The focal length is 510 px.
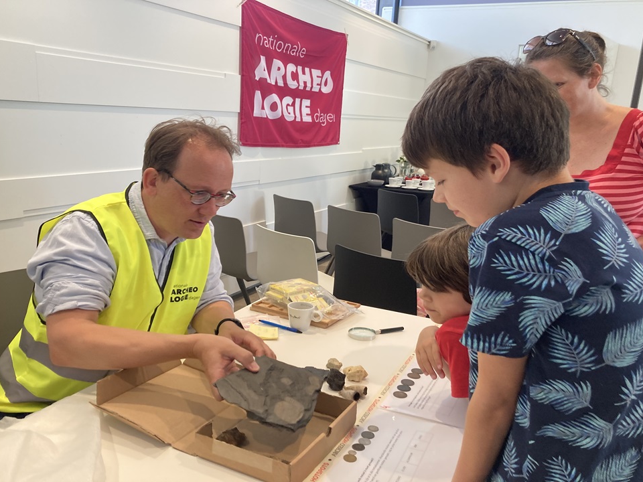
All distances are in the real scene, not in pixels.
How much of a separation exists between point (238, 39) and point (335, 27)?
1353 millimetres

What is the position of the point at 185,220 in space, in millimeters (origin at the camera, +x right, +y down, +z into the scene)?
(-355, -53, 1329)

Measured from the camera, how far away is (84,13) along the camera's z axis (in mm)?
2520

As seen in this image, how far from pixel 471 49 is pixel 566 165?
6200mm

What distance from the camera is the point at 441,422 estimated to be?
1.11m

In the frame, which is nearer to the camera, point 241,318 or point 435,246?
point 435,246

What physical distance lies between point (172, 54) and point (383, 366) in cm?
246

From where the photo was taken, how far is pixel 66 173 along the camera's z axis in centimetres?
257

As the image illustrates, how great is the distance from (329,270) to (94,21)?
224 cm

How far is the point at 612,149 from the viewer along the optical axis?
1.57 meters

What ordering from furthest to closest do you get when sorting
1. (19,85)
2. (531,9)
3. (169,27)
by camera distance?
(531,9) > (169,27) > (19,85)

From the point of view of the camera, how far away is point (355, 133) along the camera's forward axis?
5.28m

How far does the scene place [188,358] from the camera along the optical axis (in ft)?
4.09

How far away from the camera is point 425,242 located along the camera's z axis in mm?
1214

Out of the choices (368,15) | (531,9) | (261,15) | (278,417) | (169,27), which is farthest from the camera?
(531,9)

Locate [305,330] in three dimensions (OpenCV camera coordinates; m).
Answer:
(-0.05, 0.27, 1.57)

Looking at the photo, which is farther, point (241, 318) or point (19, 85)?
point (19, 85)

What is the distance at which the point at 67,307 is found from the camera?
3.66 feet

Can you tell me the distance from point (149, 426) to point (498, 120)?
84 cm

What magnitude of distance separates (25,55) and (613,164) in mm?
2399

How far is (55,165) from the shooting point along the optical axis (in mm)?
2512

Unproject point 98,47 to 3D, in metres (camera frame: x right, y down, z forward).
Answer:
(-1.15, -0.99, 2.62)
